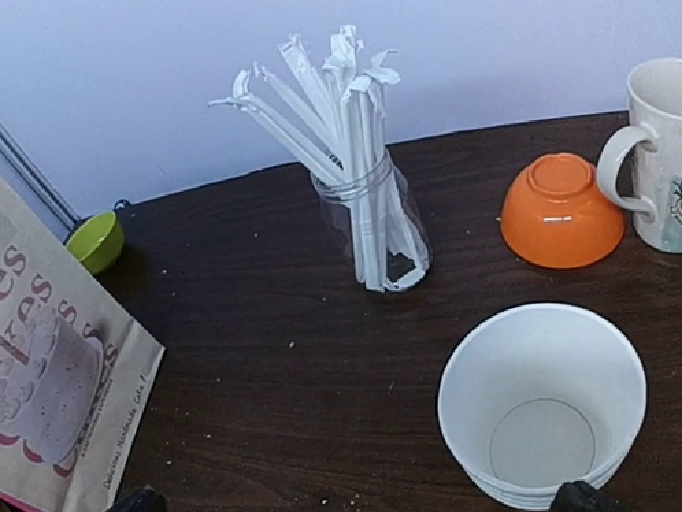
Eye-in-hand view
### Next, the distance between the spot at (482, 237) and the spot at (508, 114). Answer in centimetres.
20.6 centimetres

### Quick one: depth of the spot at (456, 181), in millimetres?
483 millimetres

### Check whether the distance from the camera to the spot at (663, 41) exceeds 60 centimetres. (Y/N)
N

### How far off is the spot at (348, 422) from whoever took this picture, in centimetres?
34.1 centimetres

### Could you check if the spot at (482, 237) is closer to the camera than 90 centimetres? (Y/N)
Y

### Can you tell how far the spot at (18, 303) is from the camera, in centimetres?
30.0 centimetres

